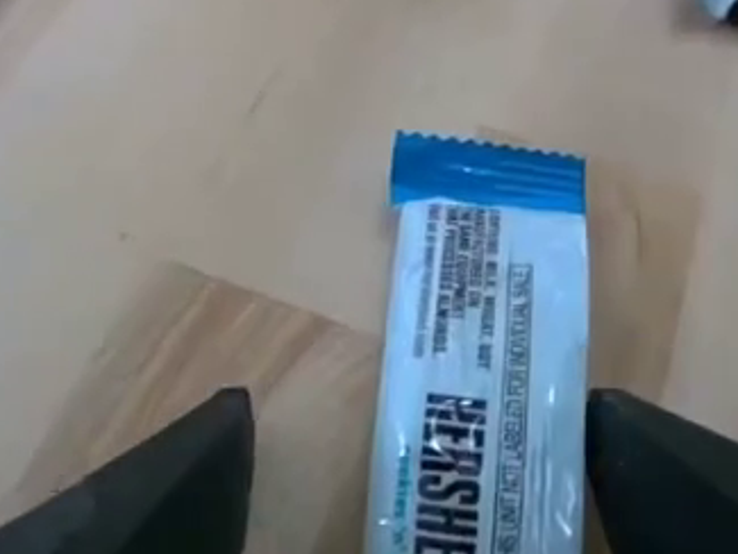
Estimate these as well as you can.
Can you tell me which is farther away, point (85, 223) or the blue-and-white candy at (482, 421)? -> point (85, 223)
Find the depth of point (146, 487). -> 73mm
Distance of point (659, 212) from the lens? -> 133mm
Depth order question: does point (618, 216) come after point (66, 477) going away from the camera? Answer yes or no. -> yes
Checking: how far is point (151, 348) from my camera right now? -> 117mm
How far is it from the blue-and-white candy at (482, 421) over to point (85, 223)? -> 75mm
